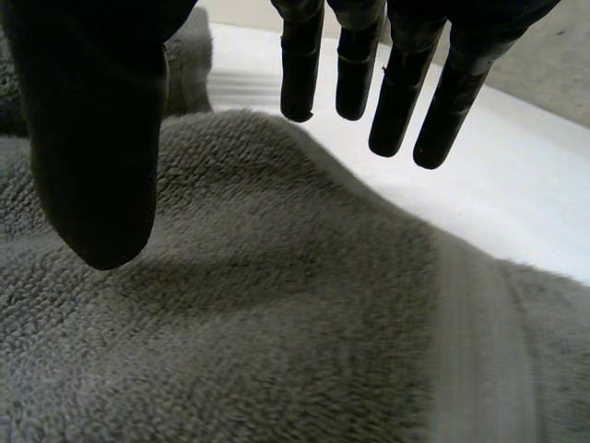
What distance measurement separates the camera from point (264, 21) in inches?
25.75

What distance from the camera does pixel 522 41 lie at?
1.839ft

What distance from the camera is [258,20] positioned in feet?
2.13

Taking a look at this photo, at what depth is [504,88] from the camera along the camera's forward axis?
0.59 meters

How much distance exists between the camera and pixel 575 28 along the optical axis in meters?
0.50

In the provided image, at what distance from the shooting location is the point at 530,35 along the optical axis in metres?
0.55

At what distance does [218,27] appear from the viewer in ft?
2.00
